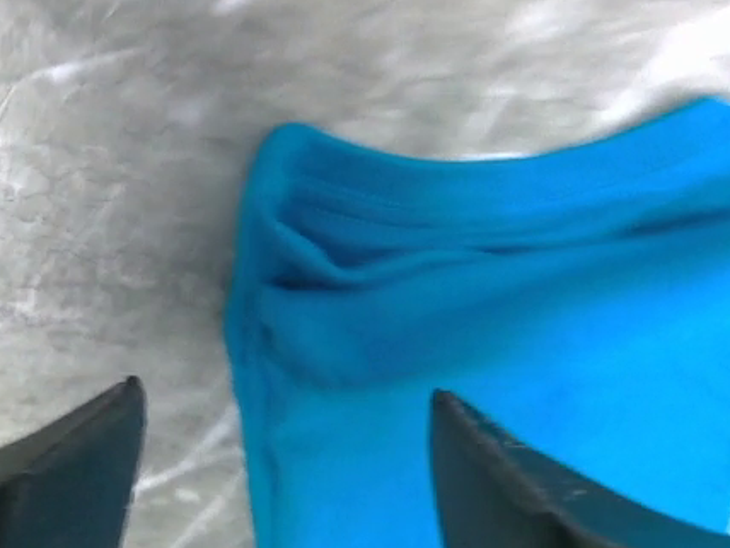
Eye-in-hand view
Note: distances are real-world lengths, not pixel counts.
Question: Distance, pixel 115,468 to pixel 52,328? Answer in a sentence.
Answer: The distance of pixel 115,468 from pixel 52,328 is about 7.4 cm.

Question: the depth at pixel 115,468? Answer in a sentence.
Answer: Relative to the camera, pixel 115,468 sits at a depth of 12.3 cm.

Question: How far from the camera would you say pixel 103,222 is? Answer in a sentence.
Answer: The estimated depth of pixel 103,222 from the camera is 17.5 cm.

